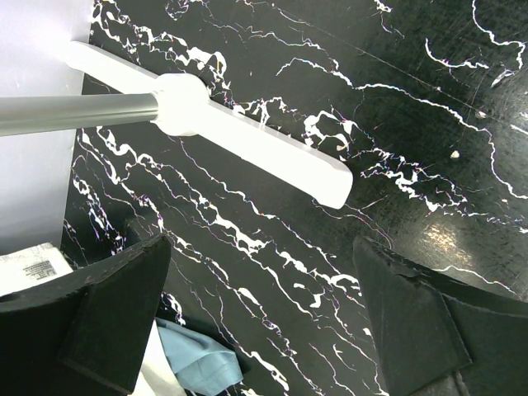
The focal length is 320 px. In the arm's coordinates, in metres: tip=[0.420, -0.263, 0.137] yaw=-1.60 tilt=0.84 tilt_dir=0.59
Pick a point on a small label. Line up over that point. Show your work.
Small label: at (43, 270)
Going straight down, the gripper lands at: (337, 204)
Offset right in the image ≈ -0.364 m
Offset up in the image ≈ -0.126 m
Image right, in the arm's axes = (cos(yaw), sin(yaw)) = (cos(-1.60), sin(-1.60)) = (-0.029, -1.000)
Image up, in the arm's axes = (-sin(yaw), cos(yaw)) = (1.000, -0.029)
Move = offset right × image right + offset up × image up = -0.364 × (-0.029, -1.000) + (-0.126) × (1.000, -0.029) = (-0.115, 0.368) m
New position = tip + move = (0.420, -0.263) + (-0.115, 0.368) = (0.305, 0.105) m
Distance to move = √((-0.115)² + 0.368²) = 0.386 m
Lined up before the move (within 0.02 m)? 0.386 ≥ 0.02, so no
